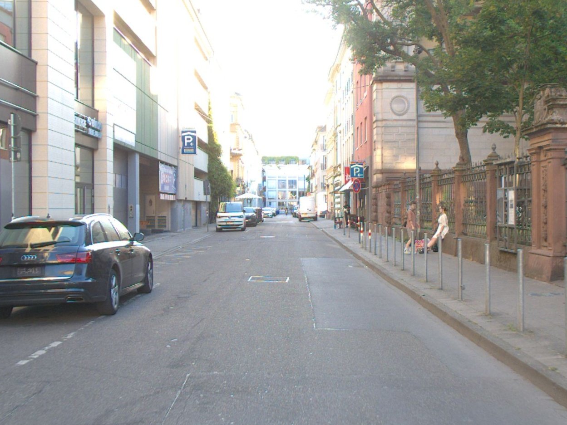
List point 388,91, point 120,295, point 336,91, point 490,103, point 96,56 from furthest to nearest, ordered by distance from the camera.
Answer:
point 336,91, point 388,91, point 96,56, point 490,103, point 120,295

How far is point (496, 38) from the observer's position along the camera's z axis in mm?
19590

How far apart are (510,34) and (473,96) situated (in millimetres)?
2014

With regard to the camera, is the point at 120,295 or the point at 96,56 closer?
the point at 120,295

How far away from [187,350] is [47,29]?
15.3 meters

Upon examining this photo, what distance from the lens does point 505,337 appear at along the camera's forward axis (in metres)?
8.36

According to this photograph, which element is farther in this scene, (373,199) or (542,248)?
(373,199)

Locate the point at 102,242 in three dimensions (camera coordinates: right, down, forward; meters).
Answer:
(-2.70, 0.43, 11.08)

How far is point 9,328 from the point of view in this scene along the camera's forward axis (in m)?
10.2

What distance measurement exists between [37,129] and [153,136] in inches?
679

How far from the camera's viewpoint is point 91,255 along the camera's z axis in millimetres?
10372

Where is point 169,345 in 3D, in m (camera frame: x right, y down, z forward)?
(-1.29, 1.44, 8.37)

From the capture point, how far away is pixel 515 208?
51.6ft

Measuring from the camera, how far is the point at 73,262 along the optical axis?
10215 millimetres

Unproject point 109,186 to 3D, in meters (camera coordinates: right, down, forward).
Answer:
(-6.50, -0.94, 27.69)

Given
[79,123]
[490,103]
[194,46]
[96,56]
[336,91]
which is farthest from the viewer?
[336,91]

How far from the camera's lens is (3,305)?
10111mm

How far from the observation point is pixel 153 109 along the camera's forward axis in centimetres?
3821

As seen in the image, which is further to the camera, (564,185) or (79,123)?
(79,123)

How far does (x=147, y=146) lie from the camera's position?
36.5 m

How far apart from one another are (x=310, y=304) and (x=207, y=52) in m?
54.5

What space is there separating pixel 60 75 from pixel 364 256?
10656mm

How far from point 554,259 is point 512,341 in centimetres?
581
